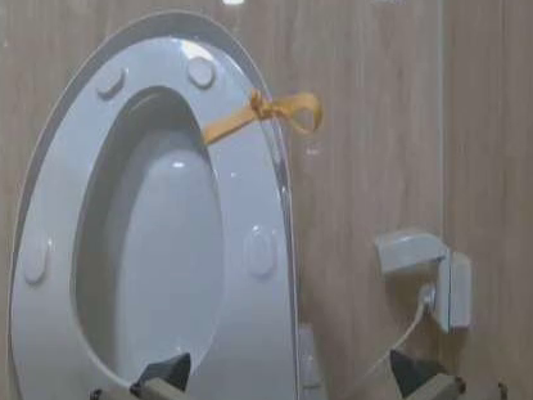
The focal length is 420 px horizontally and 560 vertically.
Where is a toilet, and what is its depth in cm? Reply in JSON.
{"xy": [153, 254], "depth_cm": 60.5}
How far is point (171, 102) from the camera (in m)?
0.587
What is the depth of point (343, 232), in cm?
86.1
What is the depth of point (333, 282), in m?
0.860
